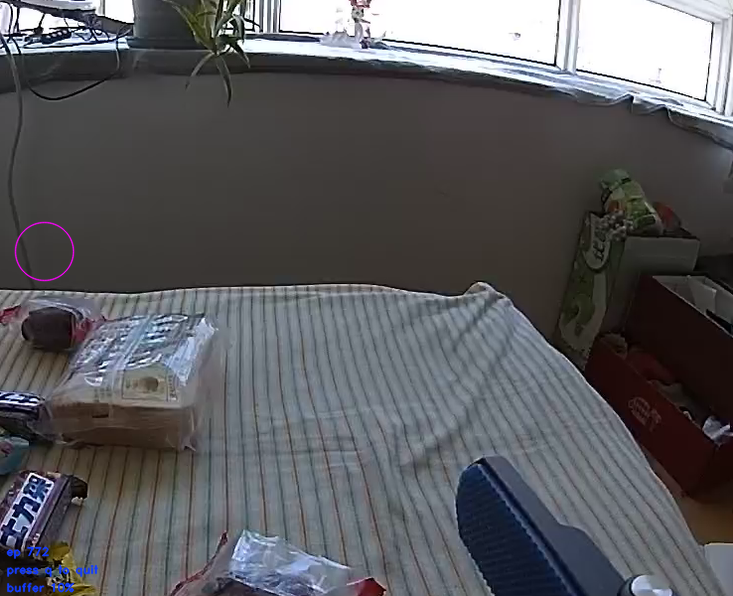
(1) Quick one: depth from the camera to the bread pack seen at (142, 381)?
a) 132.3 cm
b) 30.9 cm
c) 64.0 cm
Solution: b) 30.9 cm
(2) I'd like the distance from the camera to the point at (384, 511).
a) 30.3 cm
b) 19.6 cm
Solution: a) 30.3 cm
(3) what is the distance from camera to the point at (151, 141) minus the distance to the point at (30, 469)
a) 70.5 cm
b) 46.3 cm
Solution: b) 46.3 cm
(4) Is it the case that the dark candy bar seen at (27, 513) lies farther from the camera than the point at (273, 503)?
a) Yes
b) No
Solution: b) No
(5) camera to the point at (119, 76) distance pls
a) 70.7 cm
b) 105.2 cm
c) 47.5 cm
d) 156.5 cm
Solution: a) 70.7 cm
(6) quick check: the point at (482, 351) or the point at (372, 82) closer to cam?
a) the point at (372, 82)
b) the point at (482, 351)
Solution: b) the point at (482, 351)
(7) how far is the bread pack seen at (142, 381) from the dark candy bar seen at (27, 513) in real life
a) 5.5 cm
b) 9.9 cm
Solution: b) 9.9 cm
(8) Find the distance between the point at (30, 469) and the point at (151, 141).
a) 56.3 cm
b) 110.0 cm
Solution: a) 56.3 cm
